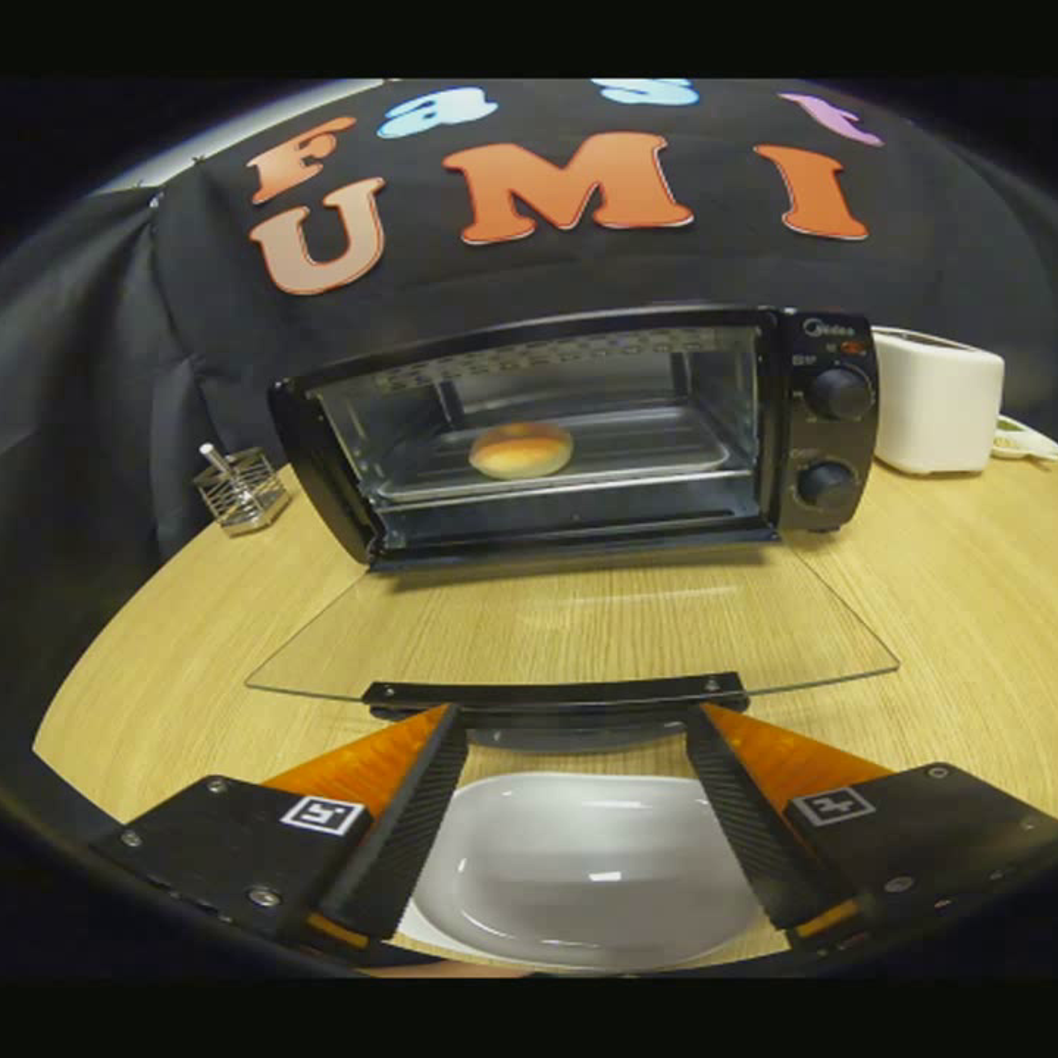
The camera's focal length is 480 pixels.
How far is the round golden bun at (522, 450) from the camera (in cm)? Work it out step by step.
Real size ≈ 7.4 cm
Endpoints: (470, 455), (572, 446)
Size in the image = √((572 - 470)² + (455 - 446)²) = 102 px
Depth = focal length · real size / size in the image = 480 · 7.4 / 102 = 34.8 cm
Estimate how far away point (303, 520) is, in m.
0.549
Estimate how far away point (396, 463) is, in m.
0.377
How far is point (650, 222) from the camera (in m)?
0.580
